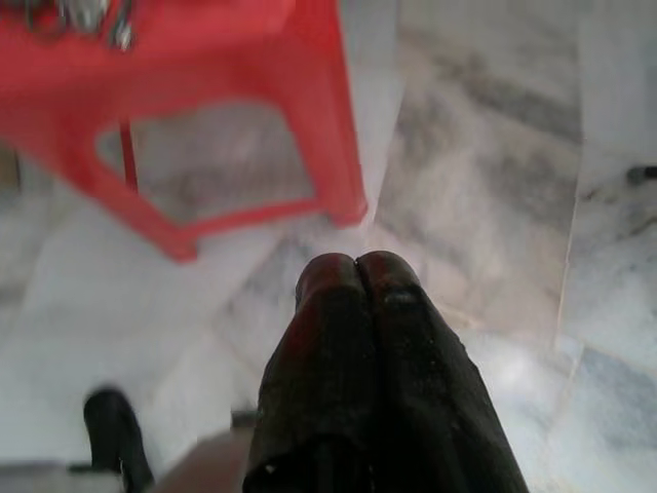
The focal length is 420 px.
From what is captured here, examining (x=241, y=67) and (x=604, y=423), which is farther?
(x=604, y=423)

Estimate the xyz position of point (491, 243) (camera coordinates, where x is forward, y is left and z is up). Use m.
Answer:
(0.662, -0.258, 0.000)

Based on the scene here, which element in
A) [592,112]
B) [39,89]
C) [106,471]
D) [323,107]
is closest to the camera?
[39,89]

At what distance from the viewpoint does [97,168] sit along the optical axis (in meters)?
0.36

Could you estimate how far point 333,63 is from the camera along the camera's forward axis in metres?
0.31

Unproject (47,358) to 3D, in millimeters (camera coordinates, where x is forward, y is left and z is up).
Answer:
(659, 447, -182)

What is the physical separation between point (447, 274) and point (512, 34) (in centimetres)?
46.5

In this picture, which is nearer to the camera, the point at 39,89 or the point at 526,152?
the point at 39,89

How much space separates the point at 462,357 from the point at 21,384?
2.630 feet

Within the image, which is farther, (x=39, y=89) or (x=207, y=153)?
(x=207, y=153)

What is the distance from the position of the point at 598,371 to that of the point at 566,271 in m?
0.15

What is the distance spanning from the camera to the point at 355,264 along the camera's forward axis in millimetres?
92

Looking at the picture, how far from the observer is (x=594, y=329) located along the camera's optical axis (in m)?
0.63

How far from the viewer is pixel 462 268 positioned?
2.154ft

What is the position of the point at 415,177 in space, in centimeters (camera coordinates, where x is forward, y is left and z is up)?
(68.8, -14.2, 11.0)

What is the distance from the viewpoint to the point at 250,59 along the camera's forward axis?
26.4 cm

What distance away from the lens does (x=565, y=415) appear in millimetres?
610

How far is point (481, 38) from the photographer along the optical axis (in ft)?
2.46

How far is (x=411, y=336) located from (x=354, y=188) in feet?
1.60

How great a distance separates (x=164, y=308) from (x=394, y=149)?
1.498ft

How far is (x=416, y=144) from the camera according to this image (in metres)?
0.70

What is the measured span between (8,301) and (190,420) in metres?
0.36

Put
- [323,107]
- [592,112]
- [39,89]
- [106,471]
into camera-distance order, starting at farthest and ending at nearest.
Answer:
1. [592,112]
2. [106,471]
3. [323,107]
4. [39,89]
